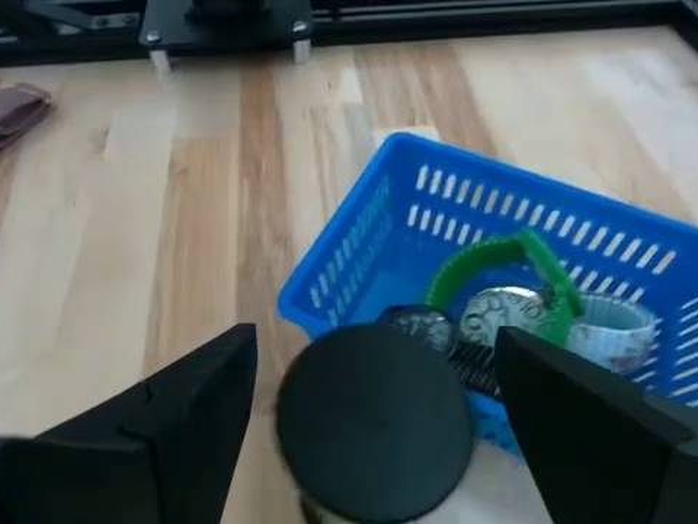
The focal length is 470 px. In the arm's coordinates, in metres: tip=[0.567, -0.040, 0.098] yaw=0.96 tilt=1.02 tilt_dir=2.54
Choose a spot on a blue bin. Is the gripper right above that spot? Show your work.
Blue bin: at (348, 270)
Where the gripper would land: (360, 469)
Gap right in the image ≈ -0.005 m
Gap up in the image ≈ 0.077 m
Image right, in the arm's axes = (cos(yaw), sin(yaw)) = (cos(0.96), sin(0.96)) = (0.574, 0.819)
Image up, in the arm's axes = (-sin(yaw), cos(yaw)) = (-0.819, 0.574)
Move = gap right × image right + gap up × image up = -0.005 × (0.574, 0.819) + 0.077 × (-0.819, 0.574) = (-0.066, 0.040) m
Target = tip + move = (0.567, -0.040) + (-0.066, 0.040) = (0.501, 0.000) m
Length of the move = √((-0.066)² + 0.040²) = 0.077 m
Lined up (within 0.02 m)? 0.077 ≥ 0.02, so no
